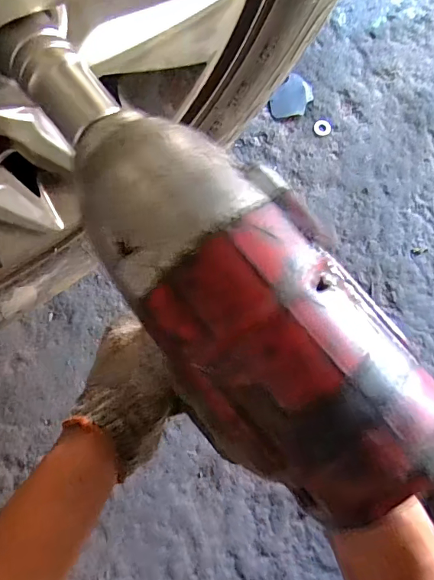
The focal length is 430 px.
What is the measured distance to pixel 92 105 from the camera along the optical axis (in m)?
0.168

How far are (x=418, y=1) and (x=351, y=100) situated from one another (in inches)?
9.20

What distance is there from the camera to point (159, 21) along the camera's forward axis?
0.220m

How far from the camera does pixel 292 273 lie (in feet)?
0.422

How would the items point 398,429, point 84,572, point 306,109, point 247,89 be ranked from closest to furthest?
1. point 398,429
2. point 247,89
3. point 84,572
4. point 306,109

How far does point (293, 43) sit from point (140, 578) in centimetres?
56.3

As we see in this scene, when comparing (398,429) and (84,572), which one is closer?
(398,429)

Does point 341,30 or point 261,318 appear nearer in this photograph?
point 261,318

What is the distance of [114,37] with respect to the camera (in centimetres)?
21.1

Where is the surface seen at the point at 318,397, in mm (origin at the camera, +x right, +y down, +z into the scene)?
(29, 30, 122)

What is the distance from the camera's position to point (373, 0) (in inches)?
27.40

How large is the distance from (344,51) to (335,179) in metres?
0.221

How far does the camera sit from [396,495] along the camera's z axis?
0.118m

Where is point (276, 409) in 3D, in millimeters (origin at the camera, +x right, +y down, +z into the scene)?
(18, 35, 126)

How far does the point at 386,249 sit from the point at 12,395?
0.526 metres

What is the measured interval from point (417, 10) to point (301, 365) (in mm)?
812

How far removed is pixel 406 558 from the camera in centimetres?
23.2

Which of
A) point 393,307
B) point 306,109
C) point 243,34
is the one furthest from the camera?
point 306,109

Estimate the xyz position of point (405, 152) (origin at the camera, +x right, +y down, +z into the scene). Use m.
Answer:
(0.280, -0.204, 0.639)

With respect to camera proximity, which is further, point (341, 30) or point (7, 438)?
point (341, 30)

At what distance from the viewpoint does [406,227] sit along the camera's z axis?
61.0cm

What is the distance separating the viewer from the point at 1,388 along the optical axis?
0.525 meters
